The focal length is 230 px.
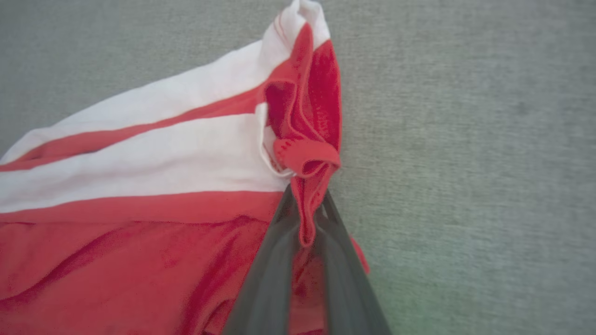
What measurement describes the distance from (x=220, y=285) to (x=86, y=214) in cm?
8.0

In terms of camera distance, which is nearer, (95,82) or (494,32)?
(494,32)

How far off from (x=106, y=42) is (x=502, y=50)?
0.226 meters

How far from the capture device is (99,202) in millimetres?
114

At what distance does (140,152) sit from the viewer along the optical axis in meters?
0.109

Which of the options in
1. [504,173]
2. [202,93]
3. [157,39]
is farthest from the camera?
[157,39]

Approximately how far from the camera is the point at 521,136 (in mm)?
93

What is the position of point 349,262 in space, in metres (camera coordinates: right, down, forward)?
(0.014, 0.027, 0.064)

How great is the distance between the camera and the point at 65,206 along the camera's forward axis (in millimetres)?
116

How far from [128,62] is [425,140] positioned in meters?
0.175

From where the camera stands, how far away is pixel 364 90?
0.108 metres

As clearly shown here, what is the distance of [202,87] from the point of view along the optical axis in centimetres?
11.8

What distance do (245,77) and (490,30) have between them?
0.380 ft

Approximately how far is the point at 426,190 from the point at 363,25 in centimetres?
8.5

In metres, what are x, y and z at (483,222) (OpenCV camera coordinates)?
(0.074, 0.023, 0.092)

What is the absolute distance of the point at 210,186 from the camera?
0.108 meters

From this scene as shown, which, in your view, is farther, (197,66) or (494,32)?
(197,66)

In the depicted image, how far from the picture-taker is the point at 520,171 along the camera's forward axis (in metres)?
0.091

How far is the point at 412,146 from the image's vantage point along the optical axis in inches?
3.96

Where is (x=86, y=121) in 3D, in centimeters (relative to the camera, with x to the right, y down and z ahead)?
(-12.4, -2.6, 13.0)

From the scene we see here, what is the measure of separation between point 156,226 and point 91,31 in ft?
0.497

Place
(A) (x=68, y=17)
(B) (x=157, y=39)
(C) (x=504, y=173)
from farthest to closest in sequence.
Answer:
1. (A) (x=68, y=17)
2. (B) (x=157, y=39)
3. (C) (x=504, y=173)
